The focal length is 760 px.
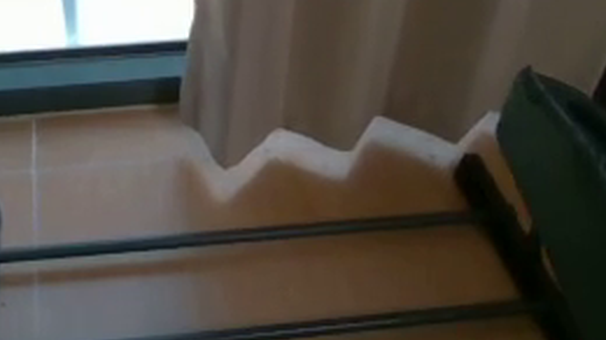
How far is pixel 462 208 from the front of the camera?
1.254 m

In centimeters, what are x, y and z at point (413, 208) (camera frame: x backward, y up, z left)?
(-124.0, -5.7, -16.6)

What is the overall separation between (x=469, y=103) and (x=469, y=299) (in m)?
0.314

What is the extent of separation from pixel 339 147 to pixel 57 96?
18.94 inches

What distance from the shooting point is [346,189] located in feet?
4.103

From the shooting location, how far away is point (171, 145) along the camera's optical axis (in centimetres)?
126.9

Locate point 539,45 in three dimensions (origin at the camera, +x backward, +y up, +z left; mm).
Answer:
(-1294, 203, -371)

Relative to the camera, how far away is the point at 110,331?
0.989 m

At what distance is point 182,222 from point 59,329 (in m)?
0.255

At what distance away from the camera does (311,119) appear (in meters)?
1.236

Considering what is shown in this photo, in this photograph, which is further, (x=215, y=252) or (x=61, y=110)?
(x=61, y=110)

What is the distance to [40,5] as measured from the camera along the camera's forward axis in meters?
1.239

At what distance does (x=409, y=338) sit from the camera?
3.463 feet

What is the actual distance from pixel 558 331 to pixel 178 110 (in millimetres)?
683

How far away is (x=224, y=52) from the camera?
3.476ft

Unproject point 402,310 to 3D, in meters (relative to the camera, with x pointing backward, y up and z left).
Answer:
(-1.081, -0.188, -0.128)

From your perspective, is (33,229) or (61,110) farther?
(61,110)

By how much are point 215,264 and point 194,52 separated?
0.314 meters

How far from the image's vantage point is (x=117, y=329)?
0.991 meters

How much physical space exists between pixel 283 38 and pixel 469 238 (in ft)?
1.344

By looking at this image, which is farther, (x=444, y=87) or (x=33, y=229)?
(x=444, y=87)
